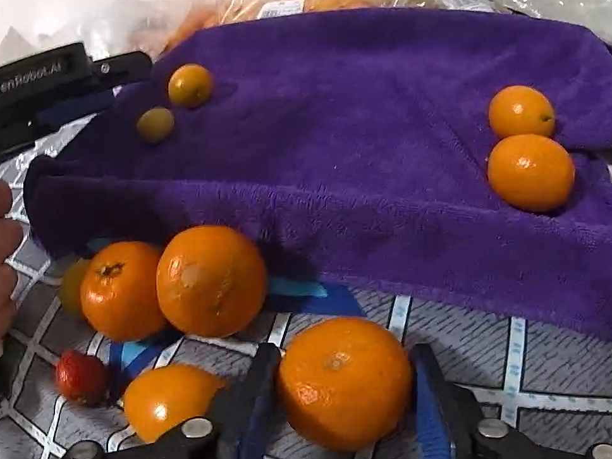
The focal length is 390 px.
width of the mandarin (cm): 3.7
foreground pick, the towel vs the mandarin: mandarin
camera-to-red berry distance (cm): 12.2
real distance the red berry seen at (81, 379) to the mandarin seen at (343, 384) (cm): 10.7
